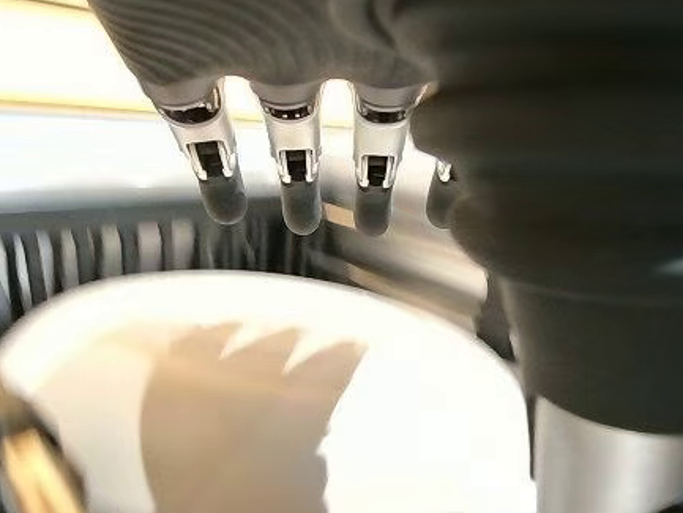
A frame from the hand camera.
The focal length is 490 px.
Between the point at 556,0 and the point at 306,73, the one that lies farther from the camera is the point at 306,73.
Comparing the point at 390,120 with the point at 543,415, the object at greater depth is the point at 390,120.
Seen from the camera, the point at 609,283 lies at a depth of 0.053 m.
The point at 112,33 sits 0.084 m from the camera.
